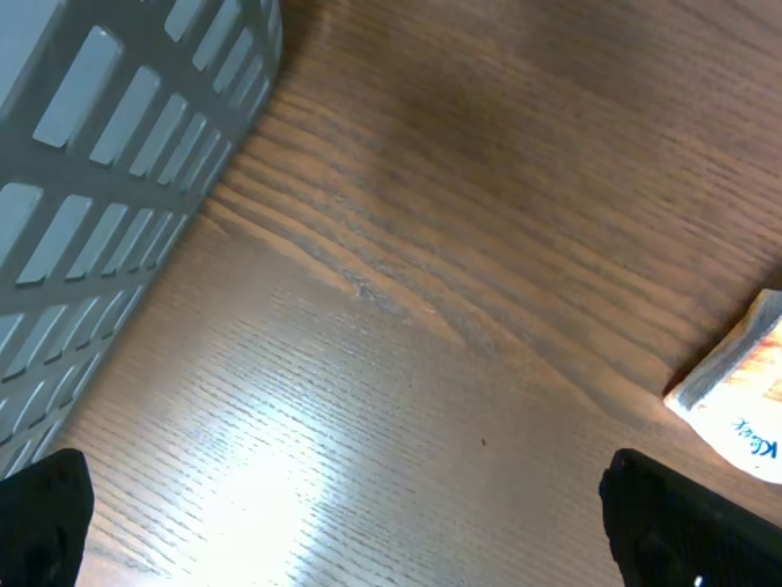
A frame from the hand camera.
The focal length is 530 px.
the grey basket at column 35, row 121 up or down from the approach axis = Up.
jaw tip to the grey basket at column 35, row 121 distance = 10.0 centimetres.
